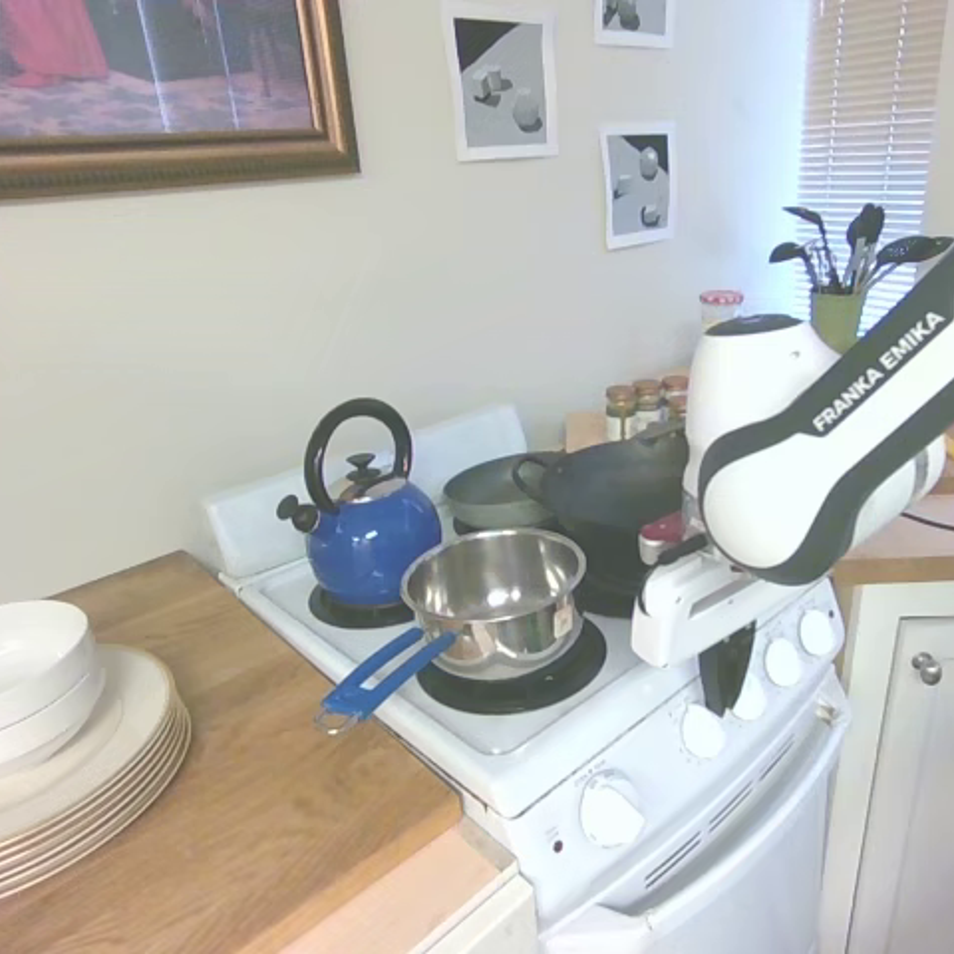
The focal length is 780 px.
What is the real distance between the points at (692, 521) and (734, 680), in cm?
17.2
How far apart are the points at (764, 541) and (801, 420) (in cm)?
7.3
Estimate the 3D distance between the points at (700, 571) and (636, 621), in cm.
6.2
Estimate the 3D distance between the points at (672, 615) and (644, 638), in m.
0.033
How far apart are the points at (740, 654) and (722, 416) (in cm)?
23.4
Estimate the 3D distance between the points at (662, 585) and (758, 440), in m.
0.173
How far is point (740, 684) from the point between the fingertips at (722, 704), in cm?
2.9
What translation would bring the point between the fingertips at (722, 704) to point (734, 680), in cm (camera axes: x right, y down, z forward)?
0.5, -2.7, -2.0
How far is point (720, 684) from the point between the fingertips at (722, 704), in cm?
3.9
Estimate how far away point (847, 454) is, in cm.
40.3
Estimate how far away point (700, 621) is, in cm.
59.9
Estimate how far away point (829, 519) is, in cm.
41.8
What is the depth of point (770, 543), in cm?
43.9
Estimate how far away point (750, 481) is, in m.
0.438
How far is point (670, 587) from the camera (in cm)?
57.0
